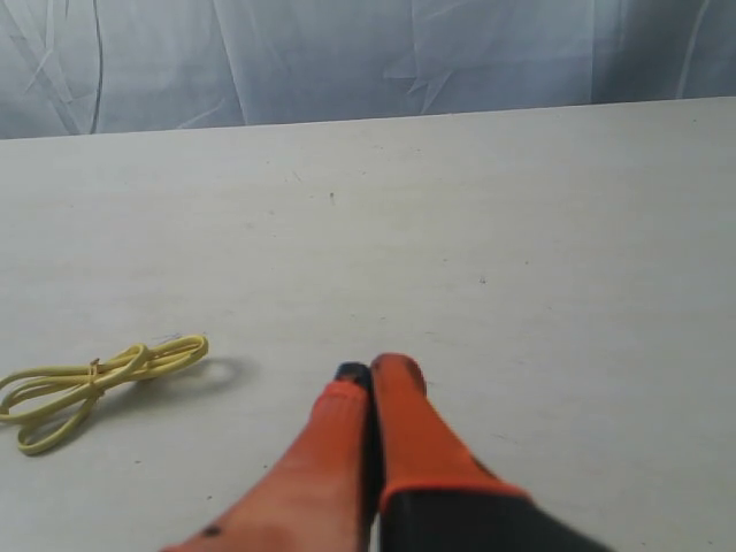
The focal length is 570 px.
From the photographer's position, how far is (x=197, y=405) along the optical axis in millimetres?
337

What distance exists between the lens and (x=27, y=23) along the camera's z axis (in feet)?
2.529

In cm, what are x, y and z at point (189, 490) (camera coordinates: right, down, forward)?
(-9.1, 12.2, 29.2)

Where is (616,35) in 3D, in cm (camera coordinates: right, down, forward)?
(30.1, -26.2, 68.8)

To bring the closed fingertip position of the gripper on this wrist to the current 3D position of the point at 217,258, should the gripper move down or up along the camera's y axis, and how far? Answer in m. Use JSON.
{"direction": "up", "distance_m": 0.029}

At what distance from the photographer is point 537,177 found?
0.521 meters

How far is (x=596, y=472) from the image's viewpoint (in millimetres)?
281

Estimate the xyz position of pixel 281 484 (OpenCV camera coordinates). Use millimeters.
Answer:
(-11, 30, 74)

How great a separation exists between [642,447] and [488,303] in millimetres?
130

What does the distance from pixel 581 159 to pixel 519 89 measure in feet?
0.759

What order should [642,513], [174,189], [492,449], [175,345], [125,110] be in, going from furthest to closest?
[125,110] → [174,189] → [175,345] → [492,449] → [642,513]

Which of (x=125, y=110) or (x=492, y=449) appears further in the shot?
(x=125, y=110)

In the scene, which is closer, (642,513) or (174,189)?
(642,513)

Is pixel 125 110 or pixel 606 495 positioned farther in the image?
pixel 125 110

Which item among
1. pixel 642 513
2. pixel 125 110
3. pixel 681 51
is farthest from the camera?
pixel 125 110

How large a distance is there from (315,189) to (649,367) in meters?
0.324

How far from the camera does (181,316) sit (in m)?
0.404

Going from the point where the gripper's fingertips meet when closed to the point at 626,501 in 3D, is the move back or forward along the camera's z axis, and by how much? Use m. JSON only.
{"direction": "forward", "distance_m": 0.147}

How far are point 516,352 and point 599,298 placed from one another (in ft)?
0.257

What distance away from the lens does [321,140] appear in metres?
0.629

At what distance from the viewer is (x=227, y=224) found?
50.2cm

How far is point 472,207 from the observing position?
488 millimetres

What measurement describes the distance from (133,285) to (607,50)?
1.988 ft

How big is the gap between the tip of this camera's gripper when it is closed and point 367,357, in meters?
0.238

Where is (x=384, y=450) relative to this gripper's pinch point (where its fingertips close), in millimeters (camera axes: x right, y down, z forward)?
(1, -3, -32)

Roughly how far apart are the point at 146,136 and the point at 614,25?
575mm

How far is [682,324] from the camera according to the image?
0.355 meters
